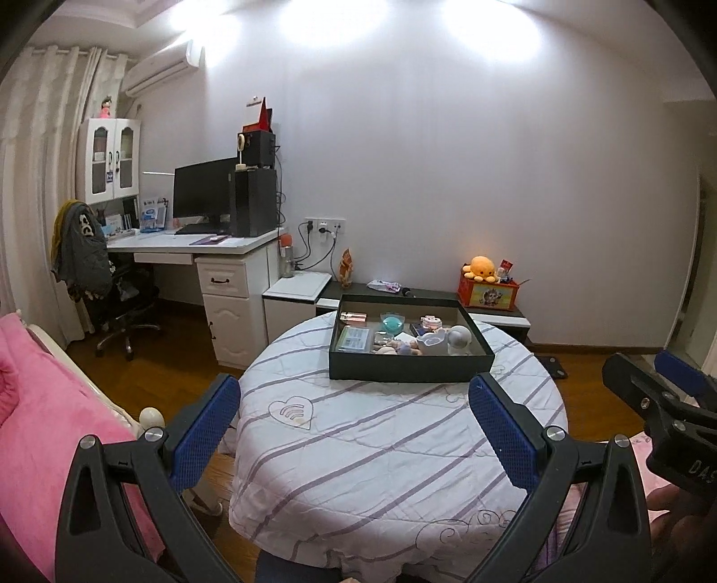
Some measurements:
### Need depth of the spot located at column 460, row 337 from the camera. (Unit: inches) Just the number.
18.2

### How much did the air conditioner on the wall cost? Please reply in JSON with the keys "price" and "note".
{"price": null, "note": "The photo doesn't show what the air conditioner cost, so I can't tell."}

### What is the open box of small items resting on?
It rests on a round table covered with a white cloth with grey stripes.

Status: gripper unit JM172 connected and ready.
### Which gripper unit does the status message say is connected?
JM172

### What depth would a depth sensor at the camera report for the spot located at column 434, row 343? (Unit: inches) Just the number.
17.8

### From where this photo was taken, how far away is the dark tray located at column 410, row 369? (Unit: inches) Just the number.
16.6

### Please report the distance between the lens and the spot located at column 354, row 316. (Unit: inches) Just the number.
22.1

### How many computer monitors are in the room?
Just one

